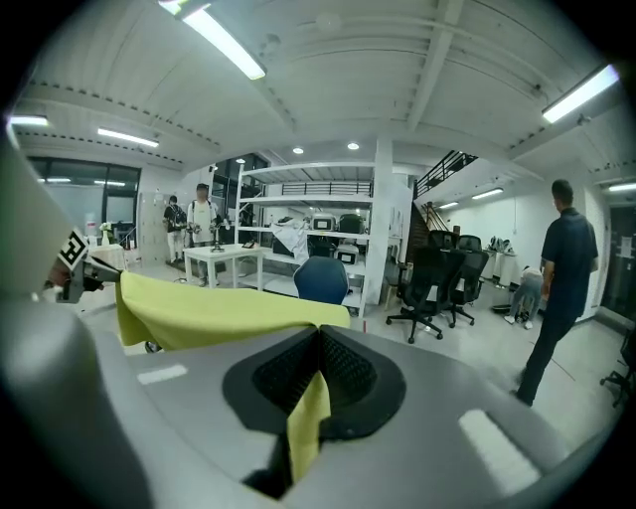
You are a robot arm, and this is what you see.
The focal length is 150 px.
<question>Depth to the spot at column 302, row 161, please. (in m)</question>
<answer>It's about 8.04m away.</answer>
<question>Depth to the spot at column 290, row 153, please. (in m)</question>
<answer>It's about 7.15m away.</answer>
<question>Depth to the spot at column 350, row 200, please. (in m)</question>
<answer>It's about 1.69m away.</answer>
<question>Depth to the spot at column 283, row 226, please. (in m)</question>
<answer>It's about 2.00m away.</answer>
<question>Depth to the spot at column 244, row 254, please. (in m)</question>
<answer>It's about 1.65m away.</answer>
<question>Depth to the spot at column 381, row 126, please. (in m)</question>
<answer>It's about 1.81m away.</answer>
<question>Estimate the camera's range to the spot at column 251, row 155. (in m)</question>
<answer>The depth is 6.51m.</answer>
